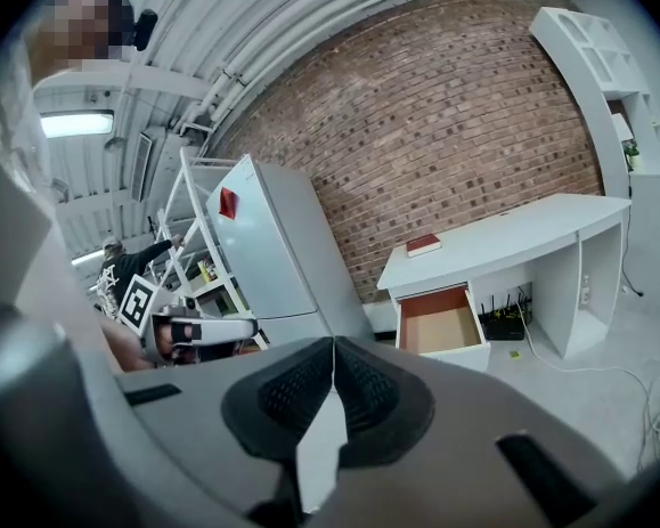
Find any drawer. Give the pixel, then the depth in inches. (439, 324), 25 inches
